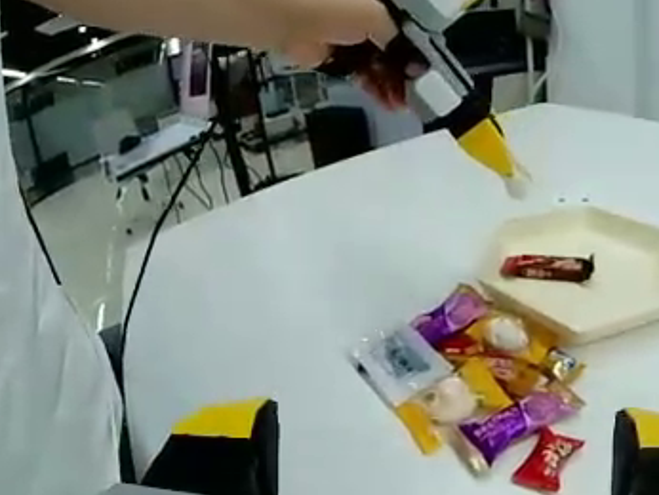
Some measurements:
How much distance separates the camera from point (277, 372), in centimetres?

35

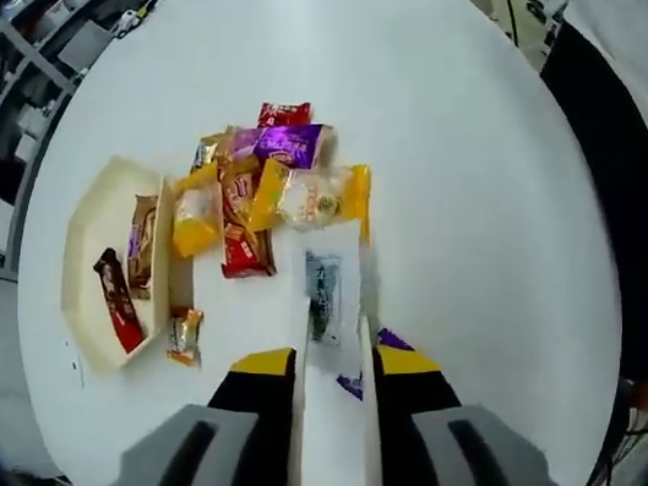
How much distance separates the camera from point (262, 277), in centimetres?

16

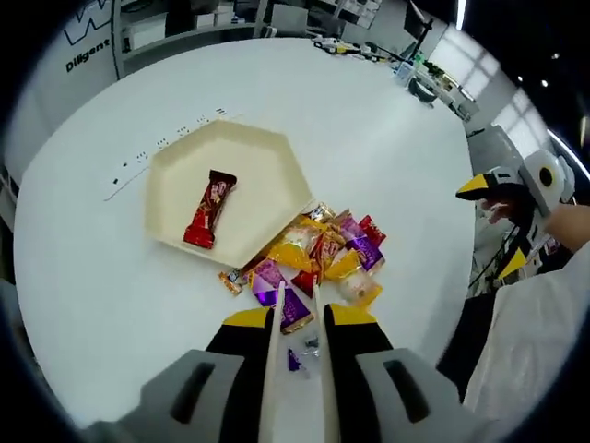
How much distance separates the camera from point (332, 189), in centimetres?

28

